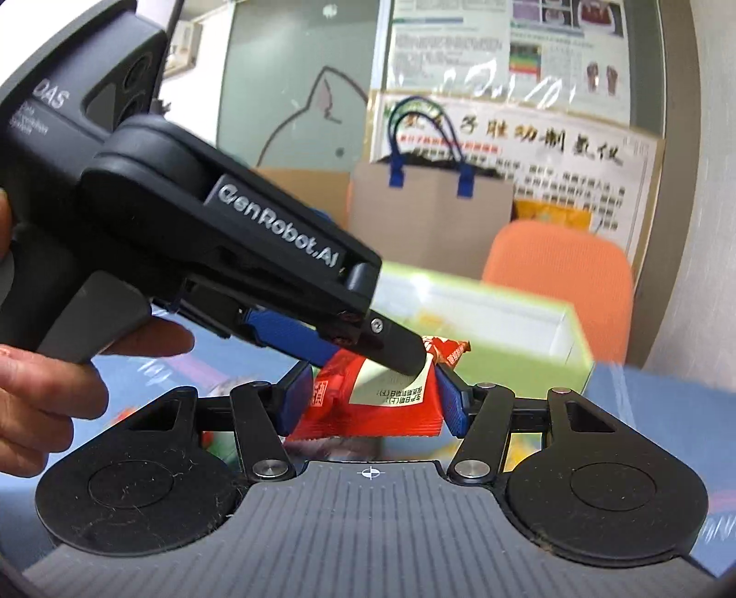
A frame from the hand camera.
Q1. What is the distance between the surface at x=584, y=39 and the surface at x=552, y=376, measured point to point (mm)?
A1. 1055 mm.

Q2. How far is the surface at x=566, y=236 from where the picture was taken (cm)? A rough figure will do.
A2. 65 cm.

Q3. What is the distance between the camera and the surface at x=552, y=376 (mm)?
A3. 247 mm.

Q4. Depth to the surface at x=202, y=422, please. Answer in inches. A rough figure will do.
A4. 3 in.

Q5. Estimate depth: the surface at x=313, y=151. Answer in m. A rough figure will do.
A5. 1.25 m.

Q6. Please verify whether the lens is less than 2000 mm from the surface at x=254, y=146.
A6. Yep.

